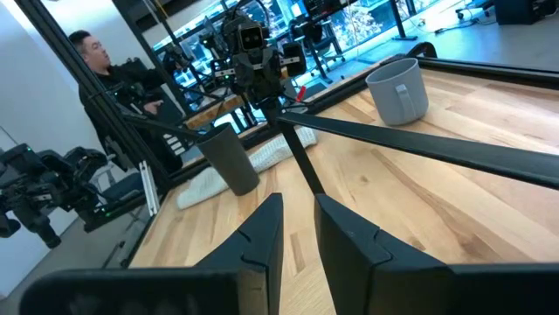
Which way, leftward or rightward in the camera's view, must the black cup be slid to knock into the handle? rightward
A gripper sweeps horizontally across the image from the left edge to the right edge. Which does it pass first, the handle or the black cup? the black cup
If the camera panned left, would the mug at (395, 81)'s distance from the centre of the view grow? yes
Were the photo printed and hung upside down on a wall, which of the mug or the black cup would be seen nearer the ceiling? the black cup
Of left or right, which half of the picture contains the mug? right
